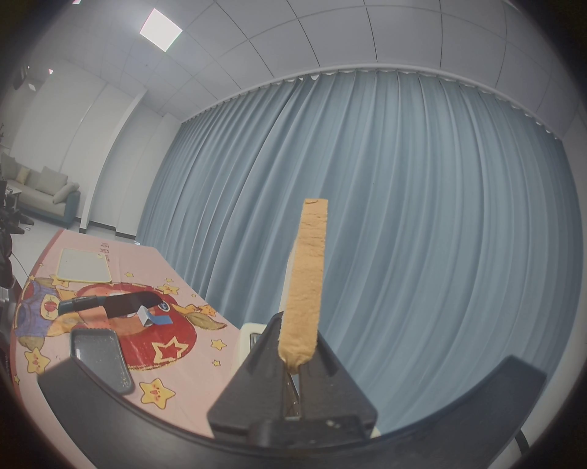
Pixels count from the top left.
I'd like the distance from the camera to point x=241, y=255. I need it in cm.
Depth: 109.0 cm.
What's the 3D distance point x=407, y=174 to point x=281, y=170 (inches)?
About 33.8 in, straight-line.
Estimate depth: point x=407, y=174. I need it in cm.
Approximately 78.2 cm.
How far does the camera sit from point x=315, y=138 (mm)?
Roughly 1075 mm.
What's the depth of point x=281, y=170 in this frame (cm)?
115.0 cm or so.
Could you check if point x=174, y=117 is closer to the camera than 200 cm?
No
